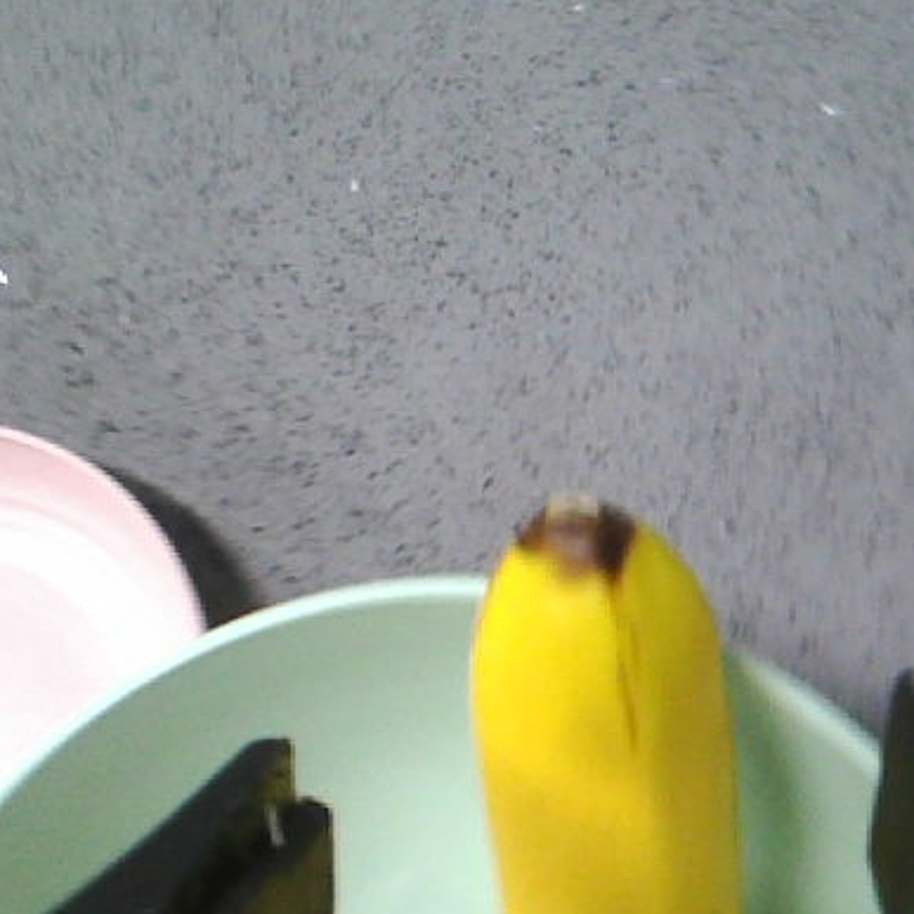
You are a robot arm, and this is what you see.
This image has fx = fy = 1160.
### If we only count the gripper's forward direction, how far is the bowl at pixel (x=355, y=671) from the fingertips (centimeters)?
9.5 centimeters

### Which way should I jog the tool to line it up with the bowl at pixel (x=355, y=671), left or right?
Left

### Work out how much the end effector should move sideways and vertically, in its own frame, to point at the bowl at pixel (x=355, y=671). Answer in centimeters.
4.4 centimeters to the left; 3.7 centimeters down

